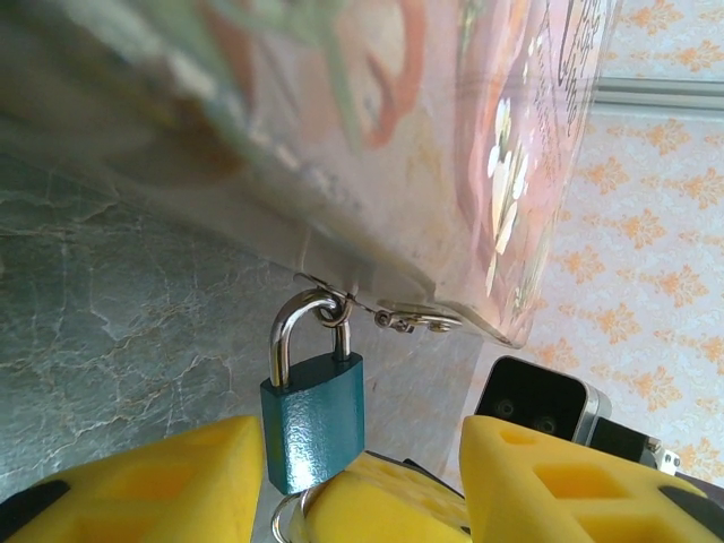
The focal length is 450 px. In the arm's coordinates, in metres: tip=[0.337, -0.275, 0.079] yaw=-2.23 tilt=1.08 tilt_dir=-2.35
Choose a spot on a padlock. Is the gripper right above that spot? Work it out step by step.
Padlock: pixel (313, 419)
Spot straight below the gripper: (321, 419)
Gap right in the image ≈ -0.003 m
Gap up in the image ≈ 0.002 m
Image right, in the arm's axes = (cos(yaw), sin(yaw)) = (cos(-2.23), sin(-2.23)) = (-0.612, -0.790)
Image up, in the arm's axes = (-sin(yaw), cos(yaw)) = (0.790, -0.612)
Move = gap right × image right + gap up × image up = -0.003 × (-0.612, -0.790) + 0.002 × (0.790, -0.612) = (0.003, 0.001) m
Goal = tip + move = (0.337, -0.275) + (0.003, 0.001) = (0.340, -0.274) m
Length of the move = √(0.003² + 0.001²) = 0.003 m
Lined up (within 0.02 m)? 0.003 < 0.02, so yes
